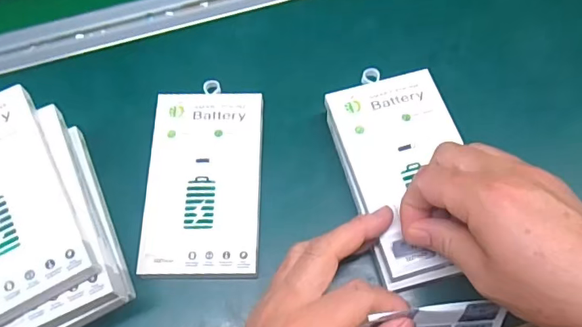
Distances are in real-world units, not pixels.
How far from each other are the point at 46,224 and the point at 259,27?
0.757 ft

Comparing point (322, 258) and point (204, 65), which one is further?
point (204, 65)

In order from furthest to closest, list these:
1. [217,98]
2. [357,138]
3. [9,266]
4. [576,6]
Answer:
[576,6], [217,98], [357,138], [9,266]

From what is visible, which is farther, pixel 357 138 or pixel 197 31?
pixel 197 31

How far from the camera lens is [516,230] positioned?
0.744 feet

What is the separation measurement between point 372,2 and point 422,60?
7.1 centimetres

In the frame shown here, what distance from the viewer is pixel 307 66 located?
1.269 feet

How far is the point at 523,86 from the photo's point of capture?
0.37 meters

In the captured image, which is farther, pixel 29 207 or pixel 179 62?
pixel 179 62

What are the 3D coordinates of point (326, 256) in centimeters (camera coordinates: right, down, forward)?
(2.0, 5.2, 27.0)

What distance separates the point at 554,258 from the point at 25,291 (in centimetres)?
26.1

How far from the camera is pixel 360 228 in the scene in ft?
0.93

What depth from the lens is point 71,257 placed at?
258 mm

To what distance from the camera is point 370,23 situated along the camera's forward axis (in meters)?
0.40

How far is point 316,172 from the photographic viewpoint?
13.83 inches

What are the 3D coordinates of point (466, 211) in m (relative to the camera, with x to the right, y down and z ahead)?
(0.089, 0.024, 0.245)

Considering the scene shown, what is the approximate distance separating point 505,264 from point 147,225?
219mm

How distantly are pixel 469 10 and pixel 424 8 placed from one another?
0.04 meters

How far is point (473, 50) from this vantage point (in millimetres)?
385

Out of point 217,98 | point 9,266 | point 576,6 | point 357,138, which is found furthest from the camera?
point 576,6

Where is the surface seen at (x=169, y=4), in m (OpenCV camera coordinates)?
(-0.107, -0.140, 0.424)

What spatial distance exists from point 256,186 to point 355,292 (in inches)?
4.20

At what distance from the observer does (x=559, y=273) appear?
0.707 feet
